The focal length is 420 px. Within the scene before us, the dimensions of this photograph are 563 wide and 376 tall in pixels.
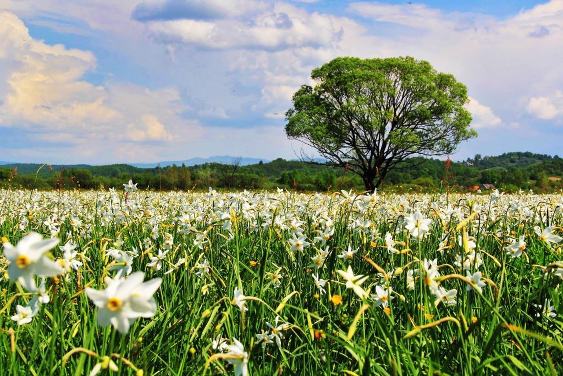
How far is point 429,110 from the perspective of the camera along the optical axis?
40000 mm

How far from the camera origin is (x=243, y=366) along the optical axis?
184 cm

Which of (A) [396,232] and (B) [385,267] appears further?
(A) [396,232]

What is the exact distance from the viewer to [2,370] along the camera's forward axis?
2.25m

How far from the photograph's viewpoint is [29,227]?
6.23m

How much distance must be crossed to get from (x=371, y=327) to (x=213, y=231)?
8.76 ft

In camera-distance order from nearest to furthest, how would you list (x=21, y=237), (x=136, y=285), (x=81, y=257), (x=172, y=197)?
(x=136, y=285) < (x=81, y=257) < (x=21, y=237) < (x=172, y=197)

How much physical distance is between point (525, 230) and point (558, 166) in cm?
6960

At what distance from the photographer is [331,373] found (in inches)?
93.0

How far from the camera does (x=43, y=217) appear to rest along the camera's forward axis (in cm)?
757

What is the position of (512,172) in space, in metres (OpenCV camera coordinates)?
(27.91, -1.89, 51.06)

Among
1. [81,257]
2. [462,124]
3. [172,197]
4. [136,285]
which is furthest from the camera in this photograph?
[462,124]

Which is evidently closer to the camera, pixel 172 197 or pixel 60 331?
pixel 60 331

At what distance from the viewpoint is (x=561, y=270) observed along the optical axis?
8.94ft

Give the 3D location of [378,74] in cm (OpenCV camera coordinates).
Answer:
(902, -1063, 3953)

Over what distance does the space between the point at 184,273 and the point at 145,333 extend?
56 centimetres

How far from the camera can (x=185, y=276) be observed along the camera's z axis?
11.3 ft

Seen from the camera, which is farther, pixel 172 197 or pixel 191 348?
pixel 172 197

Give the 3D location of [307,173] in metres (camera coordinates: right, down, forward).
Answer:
(4.61, -2.52, 74.50)

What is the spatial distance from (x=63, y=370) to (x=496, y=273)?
3.61 metres

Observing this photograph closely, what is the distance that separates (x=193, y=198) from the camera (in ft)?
32.6

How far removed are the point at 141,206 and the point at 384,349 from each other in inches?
195

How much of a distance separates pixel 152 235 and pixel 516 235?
208 inches
